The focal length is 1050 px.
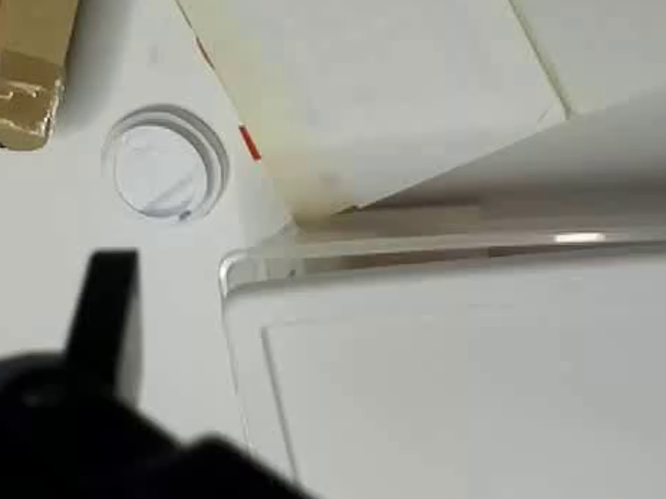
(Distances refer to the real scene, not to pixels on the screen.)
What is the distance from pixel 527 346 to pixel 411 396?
0.074 m

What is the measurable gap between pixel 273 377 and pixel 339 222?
115 millimetres

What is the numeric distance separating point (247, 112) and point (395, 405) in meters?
0.199

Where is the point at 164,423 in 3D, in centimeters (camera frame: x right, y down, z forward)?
(-12.9, 13.2, 80.0)

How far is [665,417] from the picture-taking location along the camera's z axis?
0.610 m

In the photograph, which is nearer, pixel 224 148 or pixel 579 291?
pixel 579 291

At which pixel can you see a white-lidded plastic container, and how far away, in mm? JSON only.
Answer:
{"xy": [517, 382], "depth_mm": 611}

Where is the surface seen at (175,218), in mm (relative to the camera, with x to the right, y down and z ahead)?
(-109, -21, 724)

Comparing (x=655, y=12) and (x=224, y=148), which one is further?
(x=224, y=148)

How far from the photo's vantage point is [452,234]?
633mm

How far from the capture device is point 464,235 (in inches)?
24.78

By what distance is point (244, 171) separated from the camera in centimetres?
70.5

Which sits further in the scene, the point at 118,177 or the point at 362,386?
the point at 118,177

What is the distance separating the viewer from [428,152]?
0.648 metres

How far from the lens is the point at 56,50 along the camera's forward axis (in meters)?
0.635

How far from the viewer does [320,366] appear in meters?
0.625

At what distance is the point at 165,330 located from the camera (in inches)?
30.20

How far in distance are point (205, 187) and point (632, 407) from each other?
29.7 centimetres
